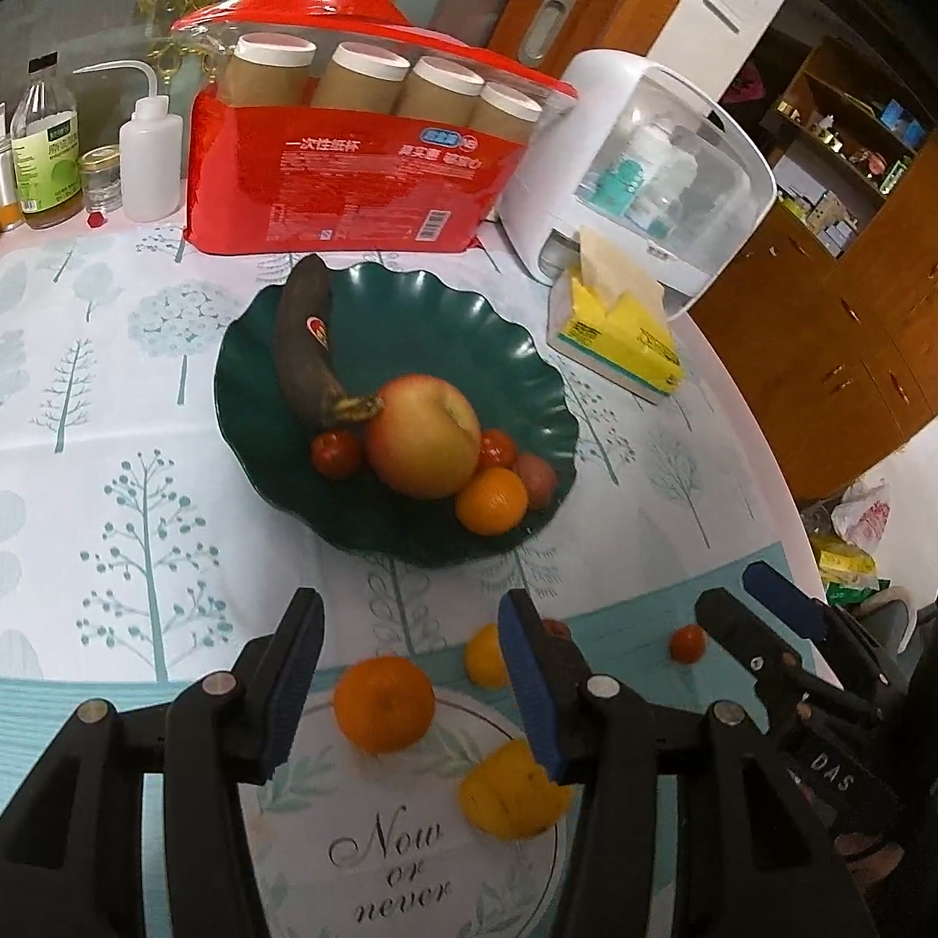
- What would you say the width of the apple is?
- 2.3 inches
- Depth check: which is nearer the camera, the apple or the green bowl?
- the apple
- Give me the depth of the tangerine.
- 6.8 inches
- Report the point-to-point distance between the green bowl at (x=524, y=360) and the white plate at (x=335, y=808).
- 12.8 inches
